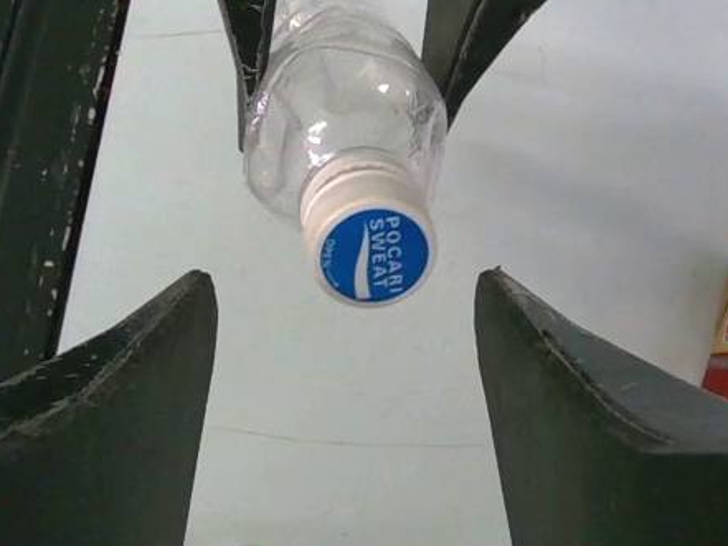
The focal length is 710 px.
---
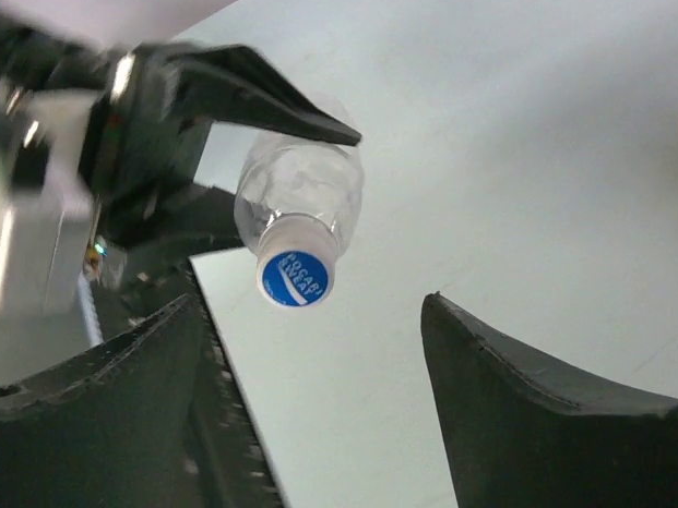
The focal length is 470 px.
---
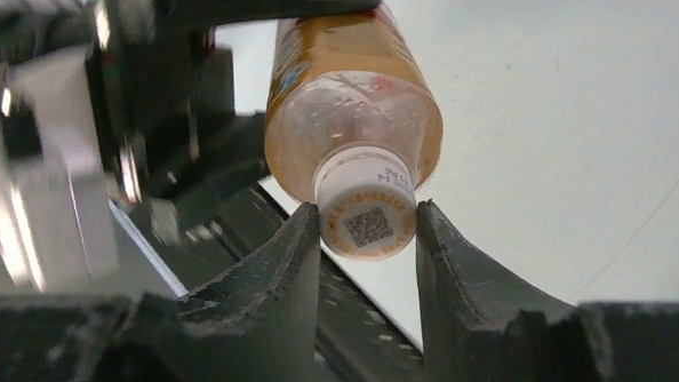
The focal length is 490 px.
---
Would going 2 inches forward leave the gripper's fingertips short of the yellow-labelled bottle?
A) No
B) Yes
A) No
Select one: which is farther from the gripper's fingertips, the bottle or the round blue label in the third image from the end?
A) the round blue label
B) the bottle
B) the bottle
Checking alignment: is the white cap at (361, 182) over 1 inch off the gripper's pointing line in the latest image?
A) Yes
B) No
B) No
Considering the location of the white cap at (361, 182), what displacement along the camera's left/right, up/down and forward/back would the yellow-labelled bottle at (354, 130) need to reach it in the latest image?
0.1 inches right; 0.6 inches down; 1.0 inches back.
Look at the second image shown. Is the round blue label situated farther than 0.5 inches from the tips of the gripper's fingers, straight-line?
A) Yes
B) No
A) Yes
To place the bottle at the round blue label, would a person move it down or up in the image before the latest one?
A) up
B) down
B) down
